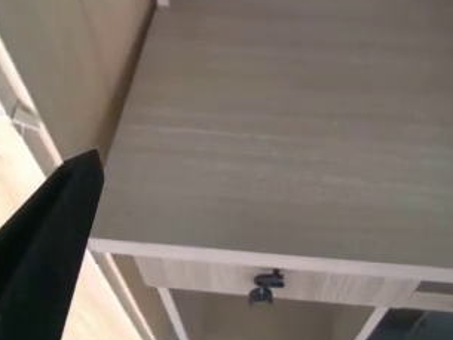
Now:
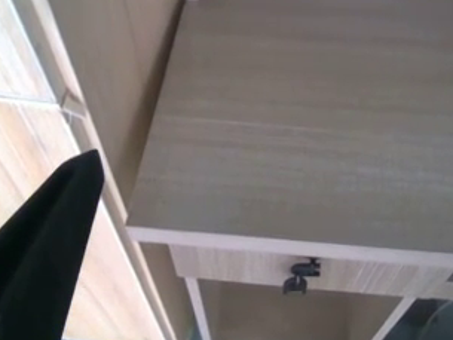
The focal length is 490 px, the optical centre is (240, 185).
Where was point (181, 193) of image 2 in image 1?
[144, 204]
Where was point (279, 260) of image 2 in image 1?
[244, 271]
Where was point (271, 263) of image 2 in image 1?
[236, 274]
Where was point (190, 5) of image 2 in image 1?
[161, 11]
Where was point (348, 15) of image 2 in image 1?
[321, 20]
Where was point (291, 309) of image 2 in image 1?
[274, 317]
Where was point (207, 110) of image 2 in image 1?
[174, 118]
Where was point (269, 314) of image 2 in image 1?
[253, 319]
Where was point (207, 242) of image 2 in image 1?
[169, 254]
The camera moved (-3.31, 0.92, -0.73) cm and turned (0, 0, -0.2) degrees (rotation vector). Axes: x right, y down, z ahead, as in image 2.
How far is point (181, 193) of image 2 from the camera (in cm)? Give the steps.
Same point in image 1: (144, 204)
Lens distortion: small
Without the rotation = (144, 204) rotated by (0, 0, 0.2) degrees = (144, 204)
Shift in x = 144 - 181 = -37 px
Pixels from centre = 144 - 240 = -96 px
Depth = (focal length * move right - pixels from centre * move ahead) / shift = (490 * (-3.31) - (-96) * (-0.73)) / (-37) = (-1621.9 - 70.08) / (-37) = -1691.98 / (-37) = 45.7 cm
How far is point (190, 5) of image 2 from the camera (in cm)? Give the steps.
Same point in image 1: (161, 11)
Lens distortion: small
Without the rotation = (161, 11) rotated by (0, 0, 0.2) degrees = (162, 11)
Shift in x = 162 - 190 = -28 px
Pixels from centre = 162 - 240 = -78 px
Depth = (focal length * move right - pixels from centre * move ahead) / shift = (490 * (-3.31) - (-78) * (-0.73)) / (-28) = (-1621.9 - 56.94) / (-28) = -1678.84 / (-28) = 60.0 cm
